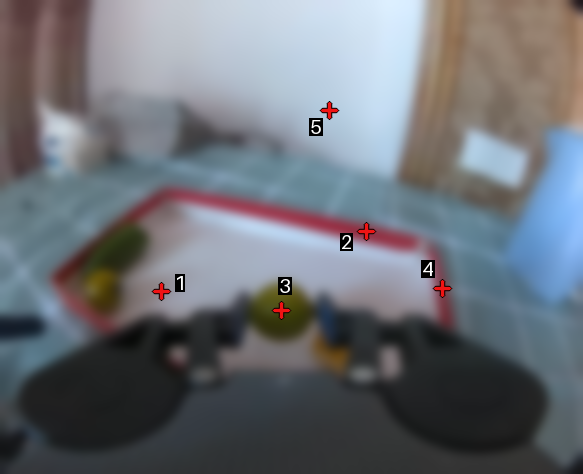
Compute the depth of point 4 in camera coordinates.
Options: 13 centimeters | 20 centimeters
20 centimeters

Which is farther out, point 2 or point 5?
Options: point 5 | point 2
point 5

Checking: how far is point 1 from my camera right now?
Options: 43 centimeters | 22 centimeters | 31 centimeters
22 centimeters

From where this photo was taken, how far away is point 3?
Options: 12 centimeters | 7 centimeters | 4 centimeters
12 centimeters

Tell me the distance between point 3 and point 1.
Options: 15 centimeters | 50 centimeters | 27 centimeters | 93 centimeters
15 centimeters

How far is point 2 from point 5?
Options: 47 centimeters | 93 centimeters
47 centimeters

